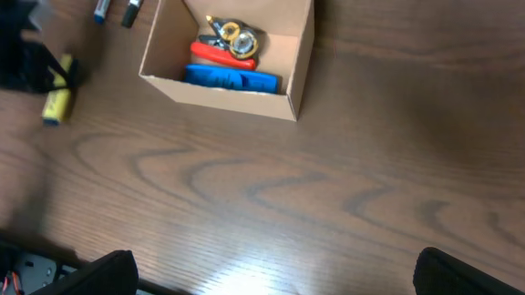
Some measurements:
The box located at (282, 17) — how far ahead of the fingertips along the approach axis?
A: 7.9 in
B: 15.1 in

B

Ignoring left-right and up-down, how far ahead of the fingers along the gripper's pointing direction is the blue case located at (213, 76)?
A: 20.4 in
B: 14.2 in

B

on the wrist cam picture how far up or down is the blue case located at (213, 76) from where the fingers aim
(in inches)

Up by 0.3 in

How far do the fingertips need to slide left or right to match up with the blue case located at (213, 76)?
A: left by 3.4 in
B: right by 3.4 in

A

Looking at the image, how far left or right of the fingertips is the box located at (282, 17), in inches?

Right by 0.4 in

